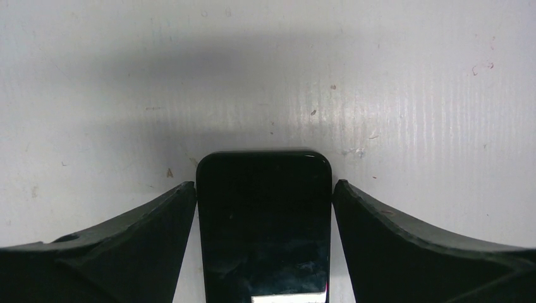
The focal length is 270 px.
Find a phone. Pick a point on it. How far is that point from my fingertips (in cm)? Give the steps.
Where the fingertips would meet: pixel (265, 186), depth ≈ 14.9 cm
Phone: pixel (265, 189), depth ≈ 14.8 cm
Forward = object depth - fingertip depth = 14.8 - 14.9 = -0.1 cm
Right of the fingertips ≈ 0.0 cm
Down from the fingertips ≈ 0.2 cm
Distance = √(forward² + right² + down²) = √((-0.1)² + 0.0² + 0.2²) = 0.2 cm
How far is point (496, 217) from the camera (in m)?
0.160
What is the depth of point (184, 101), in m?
0.150
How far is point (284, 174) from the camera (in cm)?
14.7
